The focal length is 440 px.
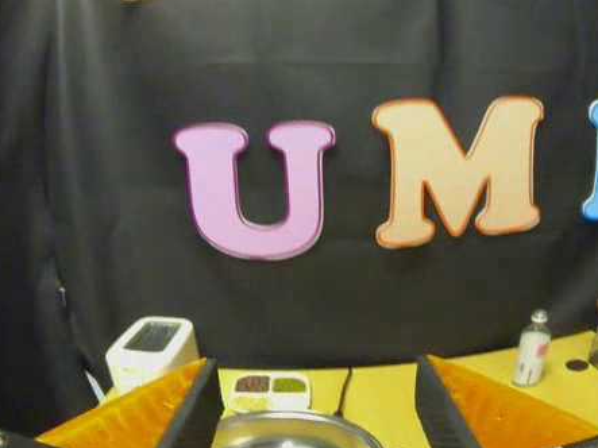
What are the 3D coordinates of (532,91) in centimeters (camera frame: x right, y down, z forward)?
(44.5, -27.3, 69.4)

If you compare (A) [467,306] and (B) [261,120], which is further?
(A) [467,306]

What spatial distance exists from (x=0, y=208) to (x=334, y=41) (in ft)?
2.399

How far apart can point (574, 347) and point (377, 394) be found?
1.548 feet

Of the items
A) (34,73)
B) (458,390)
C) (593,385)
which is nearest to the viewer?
(458,390)

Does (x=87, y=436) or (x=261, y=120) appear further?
(x=261, y=120)

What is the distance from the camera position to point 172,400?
0.379 ft

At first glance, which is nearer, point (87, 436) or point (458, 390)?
point (87, 436)

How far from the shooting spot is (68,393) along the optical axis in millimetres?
827

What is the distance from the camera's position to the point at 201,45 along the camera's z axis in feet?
2.406

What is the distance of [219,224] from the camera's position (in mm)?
828

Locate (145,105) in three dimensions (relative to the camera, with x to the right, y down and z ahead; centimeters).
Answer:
(-30.5, -25.5, 77.8)

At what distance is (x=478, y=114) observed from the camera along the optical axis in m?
0.718

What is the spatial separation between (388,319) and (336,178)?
0.350 meters

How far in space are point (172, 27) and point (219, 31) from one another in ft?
0.332

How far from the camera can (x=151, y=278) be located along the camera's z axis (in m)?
0.887

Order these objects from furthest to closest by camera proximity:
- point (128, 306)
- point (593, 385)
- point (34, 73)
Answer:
point (128, 306), point (34, 73), point (593, 385)

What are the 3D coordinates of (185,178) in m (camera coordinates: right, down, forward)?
(-0.221, -0.096, 0.812)

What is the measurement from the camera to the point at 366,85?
0.723 m

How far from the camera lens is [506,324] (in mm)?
854

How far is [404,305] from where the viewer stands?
0.850m

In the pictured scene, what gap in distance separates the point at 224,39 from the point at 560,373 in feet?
3.316

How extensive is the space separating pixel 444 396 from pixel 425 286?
75.3cm
